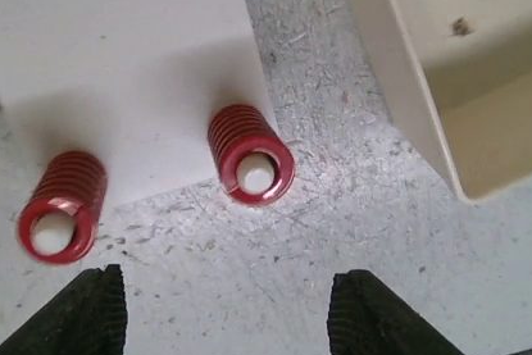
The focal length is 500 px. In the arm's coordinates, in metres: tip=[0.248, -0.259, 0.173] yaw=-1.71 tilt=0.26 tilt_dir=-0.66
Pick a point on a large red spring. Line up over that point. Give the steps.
Large red spring: at (72, 187)
Going straight down, the gripper lands at: (194, 125)
Error right in the picture ~ -0.052 m
Error up in the picture ~ -0.015 m
Picture right, in the arm's axes = (cos(yaw), sin(yaw)) = (cos(-1.71), sin(-1.71)) = (-0.139, -0.990)
Picture up, in the arm's axes = (-sin(yaw), cos(yaw)) = (0.990, -0.139)
Move = error right * picture right + error up * picture up = -0.052 * (-0.139, -0.990) + (-0.015) * (0.990, -0.139) = (-0.008, 0.054) m
New position = tip + move = (0.248, -0.259) + (-0.008, 0.054) = (0.240, -0.205) m
Length of the move = sqrt((-0.008)**2 + 0.054**2) = 0.055 m
Lined up before moving (within 0.02 m)? 0.055 >= 0.02, so no
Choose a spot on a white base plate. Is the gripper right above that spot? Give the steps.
White base plate: at (109, 19)
Going straight down, the gripper lands at: (194, 125)
Error right in the picture ~ -0.036 m
Error up in the picture ~ 0.050 m
Picture right, in the arm's axes = (cos(yaw), sin(yaw)) = (cos(-1.71), sin(-1.71)) = (-0.139, -0.990)
Picture up, in the arm's axes = (-sin(yaw), cos(yaw)) = (0.990, -0.139)
Move = error right * picture right + error up * picture up = -0.036 * (-0.139, -0.990) + 0.050 * (0.990, -0.139) = (0.055, 0.029) m
New position = tip + move = (0.248, -0.259) + (0.055, 0.029) = (0.303, -0.230) m
Length of the move = sqrt(0.055**2 + 0.029**2) = 0.062 m
Lined up (within 0.02 m)? 0.062 >= 0.02, so no
